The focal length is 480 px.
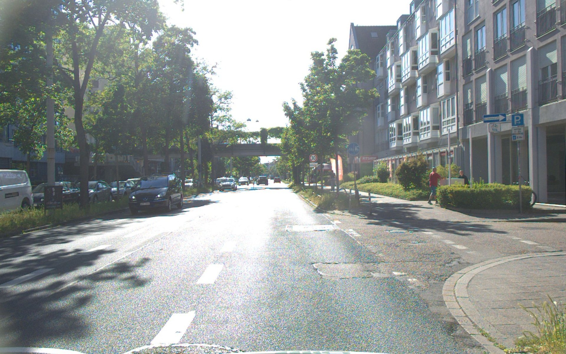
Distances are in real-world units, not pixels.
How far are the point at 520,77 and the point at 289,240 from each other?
16801mm

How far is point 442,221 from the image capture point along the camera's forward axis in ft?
51.0

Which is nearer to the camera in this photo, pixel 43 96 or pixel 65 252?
pixel 65 252

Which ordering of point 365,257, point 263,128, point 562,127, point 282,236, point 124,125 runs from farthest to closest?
point 263,128
point 124,125
point 562,127
point 282,236
point 365,257

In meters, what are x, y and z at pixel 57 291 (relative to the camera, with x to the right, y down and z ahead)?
(-3.04, 1.48, 6.30)

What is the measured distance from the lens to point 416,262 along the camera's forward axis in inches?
327

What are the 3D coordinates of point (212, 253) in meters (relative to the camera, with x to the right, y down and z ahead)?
(-1.46, 1.47, 9.27)

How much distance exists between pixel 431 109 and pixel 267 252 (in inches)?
1221

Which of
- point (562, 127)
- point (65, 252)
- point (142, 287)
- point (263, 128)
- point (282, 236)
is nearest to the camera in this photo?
point (142, 287)

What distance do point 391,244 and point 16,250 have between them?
8.28 m

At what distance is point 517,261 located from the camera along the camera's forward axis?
8358 millimetres

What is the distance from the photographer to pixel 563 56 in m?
19.0

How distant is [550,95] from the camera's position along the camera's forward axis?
19.9m

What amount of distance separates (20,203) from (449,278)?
1867cm

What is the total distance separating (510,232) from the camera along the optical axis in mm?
11776

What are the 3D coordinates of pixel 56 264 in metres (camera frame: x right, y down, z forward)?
(-4.20, 1.55, 8.63)

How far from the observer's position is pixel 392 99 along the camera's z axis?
172 ft

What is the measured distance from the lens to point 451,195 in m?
18.9

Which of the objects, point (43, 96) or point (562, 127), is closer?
point (43, 96)

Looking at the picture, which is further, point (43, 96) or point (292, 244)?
point (43, 96)

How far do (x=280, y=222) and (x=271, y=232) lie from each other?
9.69ft

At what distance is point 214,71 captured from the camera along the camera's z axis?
151 feet

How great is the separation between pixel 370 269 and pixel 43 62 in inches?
650
